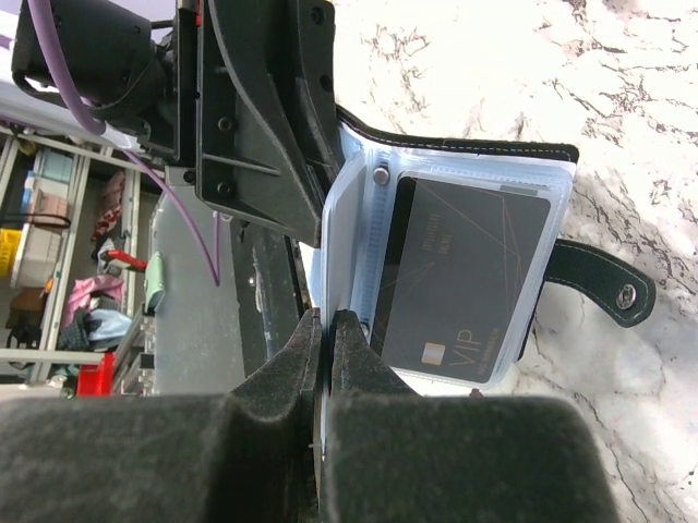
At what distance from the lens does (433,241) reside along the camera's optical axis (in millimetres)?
161

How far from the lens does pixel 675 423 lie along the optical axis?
175 mm

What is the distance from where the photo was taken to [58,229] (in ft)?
7.145

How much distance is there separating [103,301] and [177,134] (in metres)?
2.215

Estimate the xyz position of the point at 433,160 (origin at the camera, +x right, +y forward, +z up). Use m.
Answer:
(0.029, 0.152, 0.037)

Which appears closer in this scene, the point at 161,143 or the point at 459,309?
the point at 459,309

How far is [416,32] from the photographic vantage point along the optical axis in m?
0.357

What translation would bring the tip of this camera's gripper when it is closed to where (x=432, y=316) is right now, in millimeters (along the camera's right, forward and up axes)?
(38, 25, -2)

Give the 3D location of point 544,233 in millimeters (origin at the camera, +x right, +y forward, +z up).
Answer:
(70, 155, 11)

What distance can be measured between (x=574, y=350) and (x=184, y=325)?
64.3 cm

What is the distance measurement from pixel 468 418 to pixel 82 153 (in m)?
2.909

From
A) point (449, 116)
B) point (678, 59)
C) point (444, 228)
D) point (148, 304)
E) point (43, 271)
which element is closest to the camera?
point (444, 228)

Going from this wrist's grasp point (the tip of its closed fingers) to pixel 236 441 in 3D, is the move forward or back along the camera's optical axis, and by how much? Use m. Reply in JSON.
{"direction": "back", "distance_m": 0.108}

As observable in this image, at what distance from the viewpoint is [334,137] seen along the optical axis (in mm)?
184

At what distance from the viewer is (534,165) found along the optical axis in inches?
5.92

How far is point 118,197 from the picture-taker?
2782 millimetres

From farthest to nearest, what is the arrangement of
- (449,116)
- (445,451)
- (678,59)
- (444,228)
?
(449,116)
(678,59)
(444,228)
(445,451)

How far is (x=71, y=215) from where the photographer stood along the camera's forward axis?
2.253 meters

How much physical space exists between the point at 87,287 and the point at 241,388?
2.391 m

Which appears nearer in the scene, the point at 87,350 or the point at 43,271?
the point at 87,350

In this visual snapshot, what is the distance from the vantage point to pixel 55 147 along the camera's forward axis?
244.0cm

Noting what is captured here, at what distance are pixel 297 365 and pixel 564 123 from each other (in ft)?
0.715

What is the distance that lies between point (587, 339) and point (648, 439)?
0.049 m

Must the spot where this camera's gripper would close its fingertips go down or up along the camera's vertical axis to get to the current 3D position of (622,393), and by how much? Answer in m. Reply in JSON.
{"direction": "down", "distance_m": 0.039}

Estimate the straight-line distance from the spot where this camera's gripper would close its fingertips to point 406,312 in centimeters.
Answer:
3.7

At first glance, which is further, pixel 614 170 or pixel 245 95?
pixel 614 170

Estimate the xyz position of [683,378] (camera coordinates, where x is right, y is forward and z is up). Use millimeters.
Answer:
(138, 176, -48)
